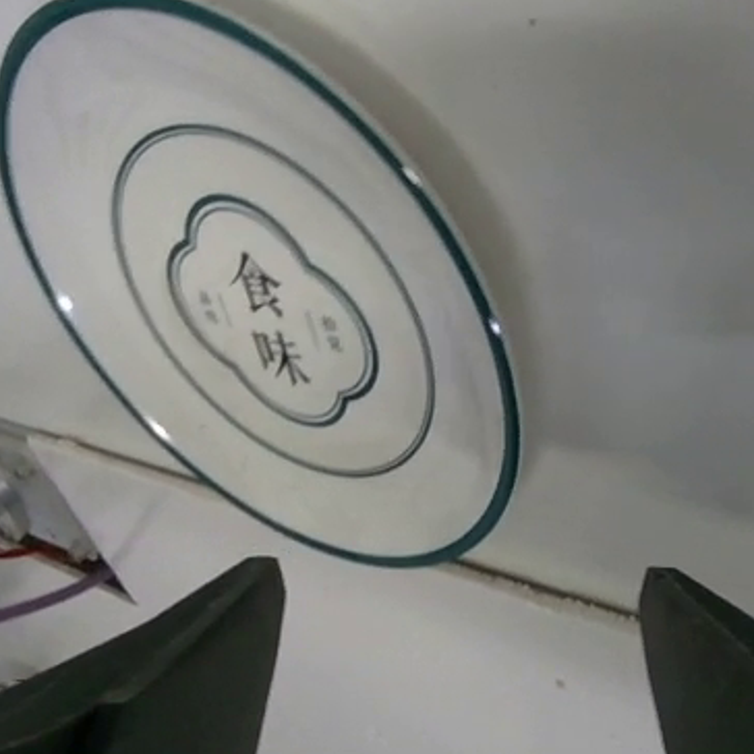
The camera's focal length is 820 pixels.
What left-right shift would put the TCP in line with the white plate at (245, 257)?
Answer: Left 0.060 m.
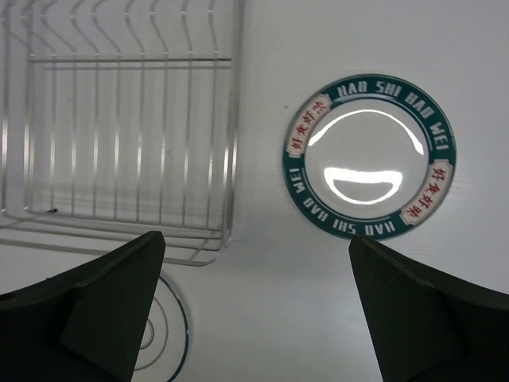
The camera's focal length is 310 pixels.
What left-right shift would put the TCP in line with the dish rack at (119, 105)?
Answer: Left 0.175 m.
